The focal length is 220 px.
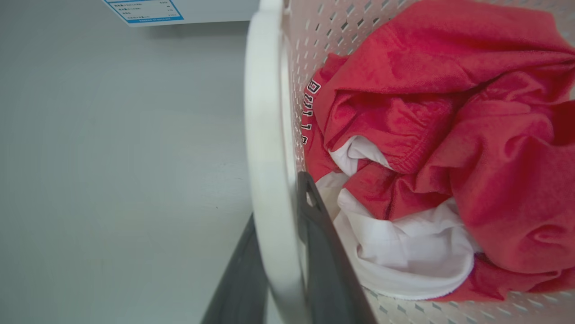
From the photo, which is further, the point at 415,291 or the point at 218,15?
the point at 218,15

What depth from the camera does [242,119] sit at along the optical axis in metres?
0.256

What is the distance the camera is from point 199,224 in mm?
252

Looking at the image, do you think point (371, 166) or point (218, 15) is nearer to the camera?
point (371, 166)

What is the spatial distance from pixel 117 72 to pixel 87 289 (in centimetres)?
25.4

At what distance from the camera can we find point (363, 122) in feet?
0.537

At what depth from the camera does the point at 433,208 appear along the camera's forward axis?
16.4 centimetres

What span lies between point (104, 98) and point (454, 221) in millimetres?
362

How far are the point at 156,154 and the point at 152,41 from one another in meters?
0.133

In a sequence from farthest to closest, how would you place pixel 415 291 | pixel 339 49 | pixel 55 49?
pixel 55 49 > pixel 339 49 > pixel 415 291

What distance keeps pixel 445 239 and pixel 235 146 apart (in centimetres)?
21.8

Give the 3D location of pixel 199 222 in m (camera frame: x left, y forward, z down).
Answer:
(0.101, 0.252, 0.059)

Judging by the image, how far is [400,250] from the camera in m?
0.162

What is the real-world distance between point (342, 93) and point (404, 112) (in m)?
0.045

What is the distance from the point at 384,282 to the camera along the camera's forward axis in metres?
0.152

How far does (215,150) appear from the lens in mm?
254

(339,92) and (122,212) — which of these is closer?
(339,92)

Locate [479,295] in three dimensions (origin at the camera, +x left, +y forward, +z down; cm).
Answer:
(-13.4, 14.5, 8.6)

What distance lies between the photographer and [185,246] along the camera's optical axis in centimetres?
25.0

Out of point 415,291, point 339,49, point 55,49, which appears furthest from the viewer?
point 55,49

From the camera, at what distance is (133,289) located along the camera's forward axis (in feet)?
0.803

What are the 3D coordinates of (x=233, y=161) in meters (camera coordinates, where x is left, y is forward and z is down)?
(0.063, 0.256, -0.012)

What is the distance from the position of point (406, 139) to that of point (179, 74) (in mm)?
250
